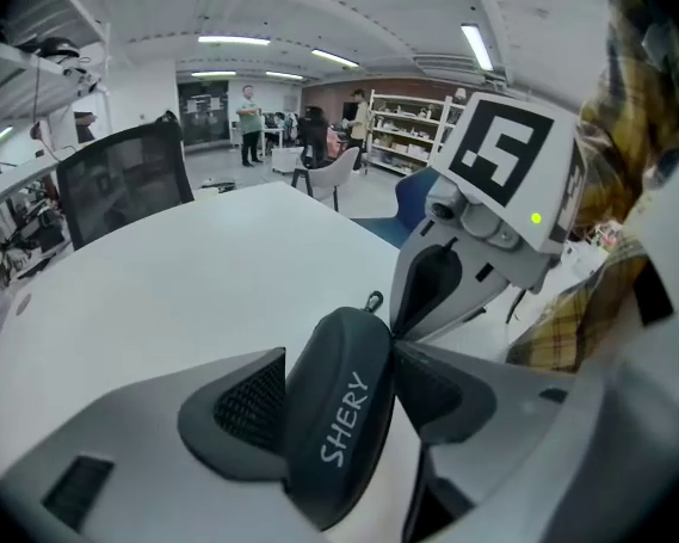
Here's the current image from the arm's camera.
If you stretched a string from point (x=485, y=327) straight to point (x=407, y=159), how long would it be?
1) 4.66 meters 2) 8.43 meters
1)
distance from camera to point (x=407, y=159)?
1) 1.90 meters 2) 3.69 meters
2)
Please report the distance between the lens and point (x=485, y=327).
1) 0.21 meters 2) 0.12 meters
1)
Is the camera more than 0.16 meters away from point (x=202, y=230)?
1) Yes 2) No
1)
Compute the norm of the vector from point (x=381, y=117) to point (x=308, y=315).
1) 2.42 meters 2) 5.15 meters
2)
